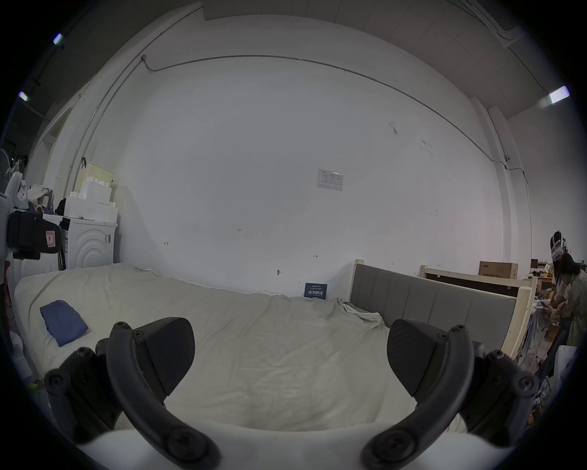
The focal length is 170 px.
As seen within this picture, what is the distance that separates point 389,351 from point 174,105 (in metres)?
2.310

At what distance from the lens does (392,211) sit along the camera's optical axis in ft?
4.721

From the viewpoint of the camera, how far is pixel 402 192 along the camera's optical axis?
146.6 cm

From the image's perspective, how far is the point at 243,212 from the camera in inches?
50.76

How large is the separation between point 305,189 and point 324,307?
88.8 cm

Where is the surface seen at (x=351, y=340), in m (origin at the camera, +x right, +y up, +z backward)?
(0.243, -0.444, -0.625)

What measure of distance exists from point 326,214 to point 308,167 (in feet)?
1.374

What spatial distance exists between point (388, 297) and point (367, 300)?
0.224m

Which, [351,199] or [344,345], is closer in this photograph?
[344,345]

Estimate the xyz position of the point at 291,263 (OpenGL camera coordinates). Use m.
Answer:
(-0.017, -0.216, -1.312)

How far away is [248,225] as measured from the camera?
4.229 feet

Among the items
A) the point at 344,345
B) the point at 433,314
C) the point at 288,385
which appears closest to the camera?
the point at 288,385

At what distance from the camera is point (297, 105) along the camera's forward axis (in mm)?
1373

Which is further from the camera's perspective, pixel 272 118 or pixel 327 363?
pixel 272 118

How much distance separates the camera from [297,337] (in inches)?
25.35

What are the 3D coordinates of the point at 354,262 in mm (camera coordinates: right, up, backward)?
(506, -222, -1372)

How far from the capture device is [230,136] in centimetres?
129.6

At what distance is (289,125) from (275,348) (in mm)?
1616

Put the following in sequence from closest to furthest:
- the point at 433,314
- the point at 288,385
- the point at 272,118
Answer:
the point at 288,385 → the point at 433,314 → the point at 272,118

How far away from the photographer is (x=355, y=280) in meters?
1.205

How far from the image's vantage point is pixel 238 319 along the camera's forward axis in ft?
2.384

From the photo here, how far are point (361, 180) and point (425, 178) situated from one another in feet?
2.988

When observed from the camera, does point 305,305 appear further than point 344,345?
Yes
